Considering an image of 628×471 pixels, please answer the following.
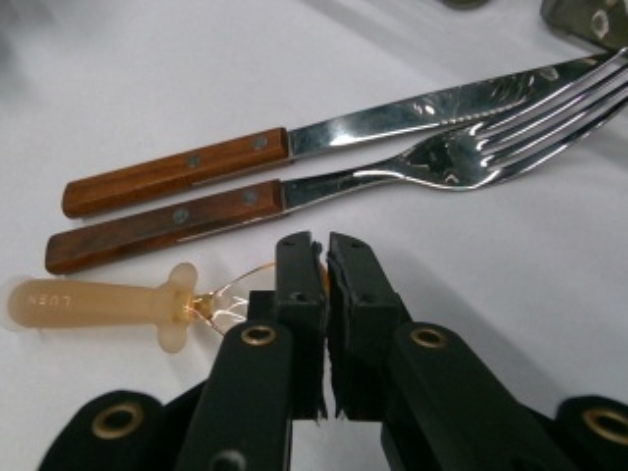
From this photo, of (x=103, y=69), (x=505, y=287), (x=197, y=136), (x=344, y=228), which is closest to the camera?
(x=505, y=287)

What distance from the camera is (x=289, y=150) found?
15.4 cm

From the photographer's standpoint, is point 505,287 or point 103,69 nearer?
point 505,287

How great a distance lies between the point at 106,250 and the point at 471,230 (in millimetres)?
123

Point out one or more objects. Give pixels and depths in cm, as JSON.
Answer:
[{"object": "cream handle", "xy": [91, 301], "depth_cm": 13.6}, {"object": "wood-handled knife", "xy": [175, 171], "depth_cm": 15.8}]

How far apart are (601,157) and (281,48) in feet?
0.421

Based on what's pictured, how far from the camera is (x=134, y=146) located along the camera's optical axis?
7.33 inches

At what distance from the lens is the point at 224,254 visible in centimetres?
14.8

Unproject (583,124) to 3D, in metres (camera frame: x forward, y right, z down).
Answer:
(0.127, 0.076, -0.031)

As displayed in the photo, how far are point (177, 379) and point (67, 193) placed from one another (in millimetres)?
94

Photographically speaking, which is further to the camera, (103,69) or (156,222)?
(103,69)

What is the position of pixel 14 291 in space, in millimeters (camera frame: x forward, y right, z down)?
(145, -109, 20)

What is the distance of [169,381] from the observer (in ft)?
0.429

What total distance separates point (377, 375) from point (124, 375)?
9.8 cm

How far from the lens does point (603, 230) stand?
0.120 metres

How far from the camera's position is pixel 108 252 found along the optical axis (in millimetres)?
150

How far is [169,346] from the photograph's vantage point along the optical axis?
129mm

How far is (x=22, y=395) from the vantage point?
14.3cm
